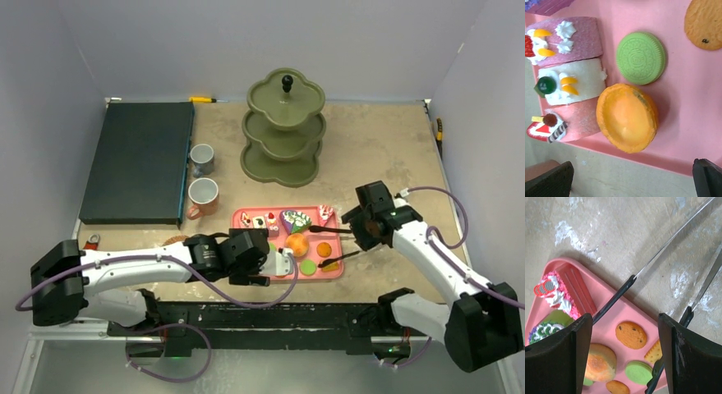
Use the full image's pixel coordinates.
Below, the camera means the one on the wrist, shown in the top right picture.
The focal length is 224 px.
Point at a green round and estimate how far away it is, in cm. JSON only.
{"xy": [641, 58], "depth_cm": 18.8}
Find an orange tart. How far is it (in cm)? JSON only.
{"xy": [627, 118], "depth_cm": 20.1}
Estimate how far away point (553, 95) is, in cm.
19.1
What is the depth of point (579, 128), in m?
0.205
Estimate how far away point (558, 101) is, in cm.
19.4
